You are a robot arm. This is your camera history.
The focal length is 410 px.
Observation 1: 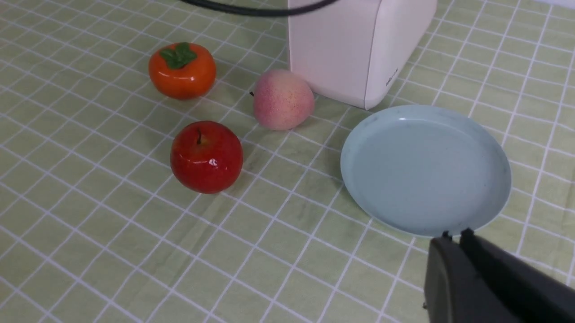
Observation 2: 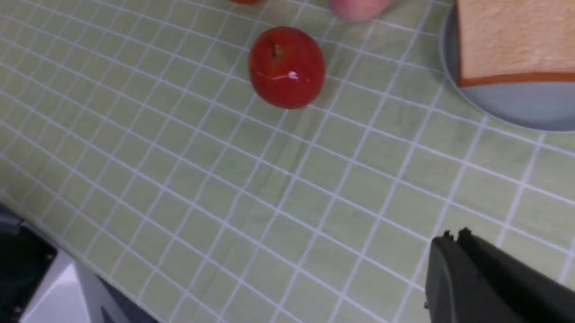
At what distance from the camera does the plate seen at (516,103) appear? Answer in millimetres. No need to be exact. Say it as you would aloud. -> three hundred seventy-three millimetres
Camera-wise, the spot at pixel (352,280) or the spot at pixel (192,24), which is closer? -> the spot at pixel (352,280)
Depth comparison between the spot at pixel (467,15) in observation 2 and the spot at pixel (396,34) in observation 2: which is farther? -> the spot at pixel (396,34) in observation 2
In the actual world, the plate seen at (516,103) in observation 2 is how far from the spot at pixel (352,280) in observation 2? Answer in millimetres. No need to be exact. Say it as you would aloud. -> two hundred twenty millimetres
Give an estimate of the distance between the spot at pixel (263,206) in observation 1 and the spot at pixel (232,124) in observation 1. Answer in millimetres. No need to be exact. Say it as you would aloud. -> one hundred forty-one millimetres
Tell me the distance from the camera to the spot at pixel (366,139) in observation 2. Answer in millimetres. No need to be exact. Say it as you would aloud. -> four hundred fifteen millimetres
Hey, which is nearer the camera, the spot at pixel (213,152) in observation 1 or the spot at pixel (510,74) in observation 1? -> the spot at pixel (213,152) in observation 1
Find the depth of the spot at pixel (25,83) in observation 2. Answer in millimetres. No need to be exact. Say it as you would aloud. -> six hundred forty-nine millimetres
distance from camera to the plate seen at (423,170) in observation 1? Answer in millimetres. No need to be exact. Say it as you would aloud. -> four hundred eighty millimetres
